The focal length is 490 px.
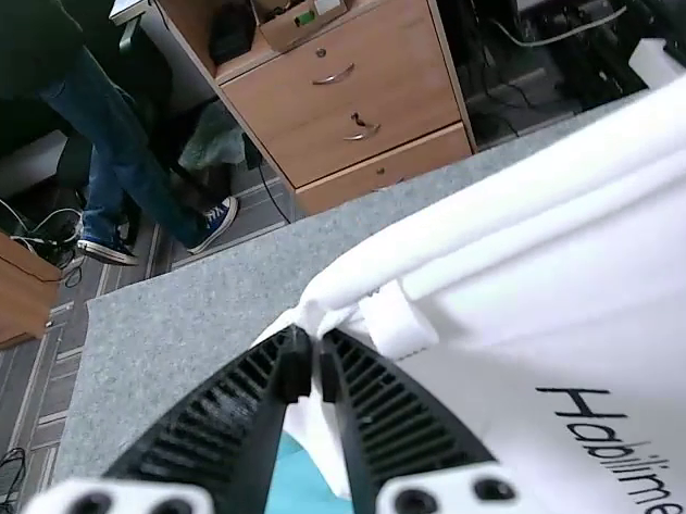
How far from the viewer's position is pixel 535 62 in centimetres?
156.3

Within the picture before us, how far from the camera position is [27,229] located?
226.0 centimetres

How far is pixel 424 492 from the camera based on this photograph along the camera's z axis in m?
0.074

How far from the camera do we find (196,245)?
1815mm

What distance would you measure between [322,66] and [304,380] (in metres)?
1.102

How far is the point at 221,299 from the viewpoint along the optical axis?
2.077 feet

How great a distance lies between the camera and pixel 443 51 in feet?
3.561

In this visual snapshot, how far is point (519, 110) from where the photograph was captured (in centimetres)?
150.2

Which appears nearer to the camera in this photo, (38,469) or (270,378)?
(270,378)

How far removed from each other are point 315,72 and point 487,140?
620 mm

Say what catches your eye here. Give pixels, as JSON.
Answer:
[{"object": "shirt", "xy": [519, 280]}]

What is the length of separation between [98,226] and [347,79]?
1094 mm

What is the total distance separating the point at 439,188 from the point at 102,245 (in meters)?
1.567

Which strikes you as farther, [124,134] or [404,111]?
[124,134]

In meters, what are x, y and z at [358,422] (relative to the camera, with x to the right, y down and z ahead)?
(0.003, 0.031, 0.094)

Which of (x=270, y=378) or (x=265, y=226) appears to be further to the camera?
(x=265, y=226)

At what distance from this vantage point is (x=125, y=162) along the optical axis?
1512 mm

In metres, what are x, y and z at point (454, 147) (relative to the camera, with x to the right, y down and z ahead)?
(0.284, -0.279, 1.264)
